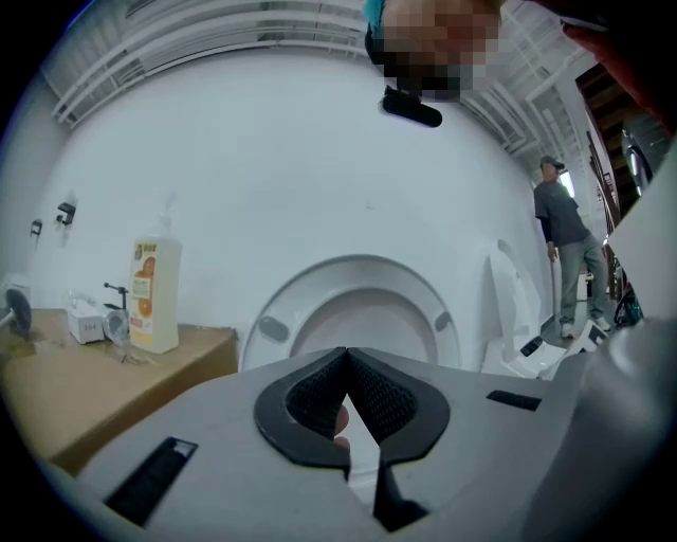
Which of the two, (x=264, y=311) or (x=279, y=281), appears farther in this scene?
(x=279, y=281)

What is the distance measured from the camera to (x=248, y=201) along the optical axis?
0.422 m

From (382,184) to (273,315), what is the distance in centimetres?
56.8

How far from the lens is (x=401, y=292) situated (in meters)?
0.244

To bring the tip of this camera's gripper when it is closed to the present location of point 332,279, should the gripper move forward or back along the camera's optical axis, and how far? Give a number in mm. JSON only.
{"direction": "forward", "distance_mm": 115}

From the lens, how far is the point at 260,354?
0.582ft

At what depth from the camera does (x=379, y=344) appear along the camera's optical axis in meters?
0.227

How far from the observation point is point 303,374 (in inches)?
2.73

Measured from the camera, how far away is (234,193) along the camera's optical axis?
1.358 ft

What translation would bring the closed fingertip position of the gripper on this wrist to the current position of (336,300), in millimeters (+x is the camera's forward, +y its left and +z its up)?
(111, 16, 11)

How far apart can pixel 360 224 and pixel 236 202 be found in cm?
39.3

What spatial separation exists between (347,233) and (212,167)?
1.743 feet

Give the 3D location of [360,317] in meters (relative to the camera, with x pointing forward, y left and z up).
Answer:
(0.231, -0.026, -0.070)

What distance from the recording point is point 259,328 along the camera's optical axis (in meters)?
0.184

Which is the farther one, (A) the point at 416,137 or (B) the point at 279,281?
(A) the point at 416,137

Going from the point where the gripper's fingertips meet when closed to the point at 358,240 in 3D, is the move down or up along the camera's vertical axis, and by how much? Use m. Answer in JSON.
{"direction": "up", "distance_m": 0.143}

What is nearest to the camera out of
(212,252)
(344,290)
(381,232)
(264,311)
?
(264,311)

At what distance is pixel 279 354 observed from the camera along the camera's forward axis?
7.24 inches

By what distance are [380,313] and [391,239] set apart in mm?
345

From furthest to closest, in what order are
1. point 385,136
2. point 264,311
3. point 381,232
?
point 385,136, point 381,232, point 264,311

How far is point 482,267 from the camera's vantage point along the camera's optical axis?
0.628 meters

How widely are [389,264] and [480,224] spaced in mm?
808

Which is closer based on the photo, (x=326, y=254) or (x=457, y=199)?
(x=326, y=254)

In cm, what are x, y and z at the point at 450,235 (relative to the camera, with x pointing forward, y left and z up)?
(59.3, -45.4, 14.5)

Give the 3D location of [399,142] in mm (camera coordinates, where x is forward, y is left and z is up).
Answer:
(614, -268, 605)

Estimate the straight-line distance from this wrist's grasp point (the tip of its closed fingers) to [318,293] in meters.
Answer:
0.115

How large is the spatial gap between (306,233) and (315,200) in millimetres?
115
